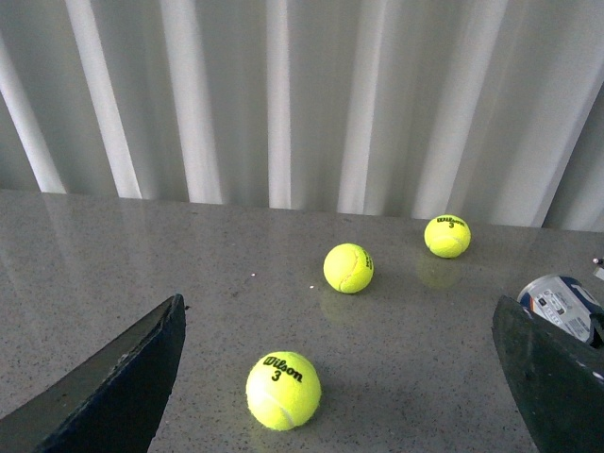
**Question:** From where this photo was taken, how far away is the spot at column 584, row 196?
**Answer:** 67.9cm

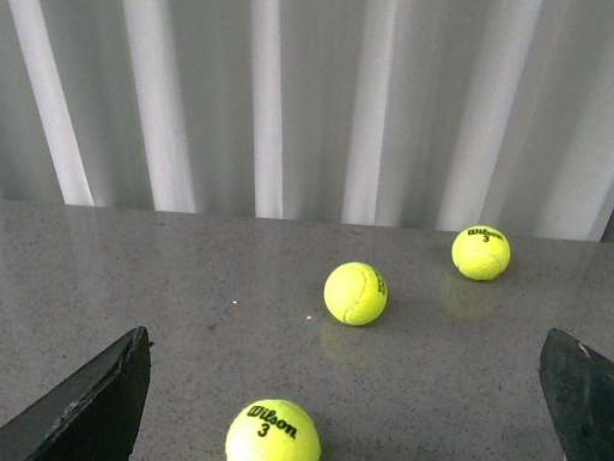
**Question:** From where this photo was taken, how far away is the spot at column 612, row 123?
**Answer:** 62.7cm

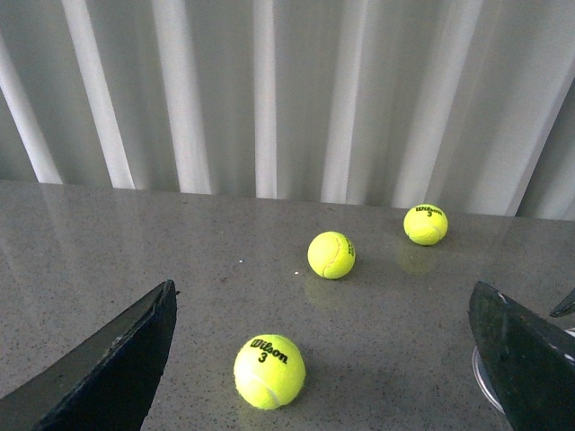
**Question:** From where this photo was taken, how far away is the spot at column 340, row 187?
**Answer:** 69.4cm

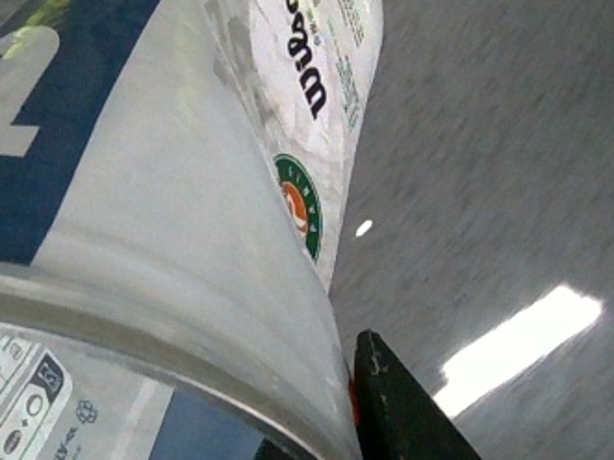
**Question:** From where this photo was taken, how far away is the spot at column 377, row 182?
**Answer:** 36.4cm

